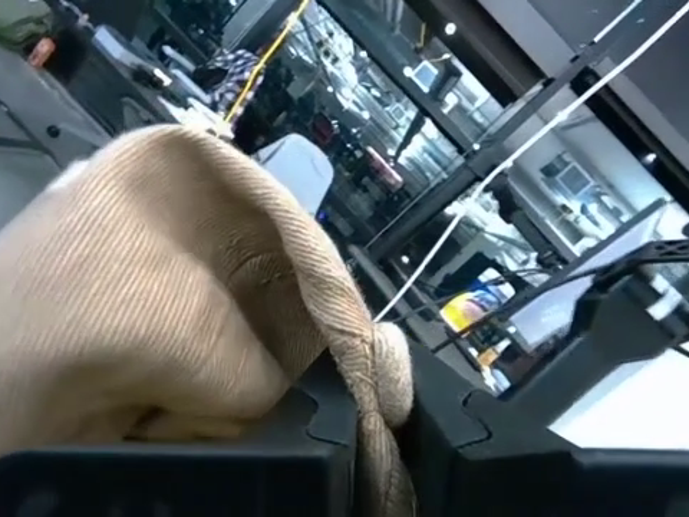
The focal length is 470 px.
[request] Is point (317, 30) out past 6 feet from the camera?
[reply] yes
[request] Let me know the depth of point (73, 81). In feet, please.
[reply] 10.6 feet
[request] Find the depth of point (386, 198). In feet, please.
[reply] 11.3 feet
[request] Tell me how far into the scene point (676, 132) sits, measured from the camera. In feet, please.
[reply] 10.1 feet
